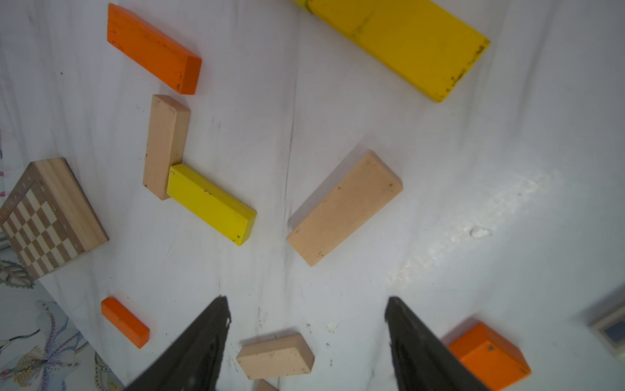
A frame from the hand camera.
Q1. how big is the yellow block located at (210, 202) lengthwise
A rough figure will do. Reply in plain English.
A1. The true length of the yellow block located at (210, 202), not its pixel size, is 9 centimetres.

Q2. Between the beige block located at (345, 207) and the yellow block located at (210, 202), which is at greater depth? Reply in plain English.
A2. Given the beige block located at (345, 207) and the yellow block located at (210, 202), the farther one from the lens is the yellow block.

Q3. Edge to edge, how wide is the yellow block located at (210, 202)? A rough figure will do. Reply in plain English.
A3. The yellow block located at (210, 202) measures 3 centimetres across.

Q4. Could you work out the distance between the yellow block located at (210, 202) and the beige block located at (345, 207)? A rough figure will do. Reply in plain English.
A4. Taking depth into account, the yellow block located at (210, 202) and the beige block located at (345, 207) are 12 centimetres apart.

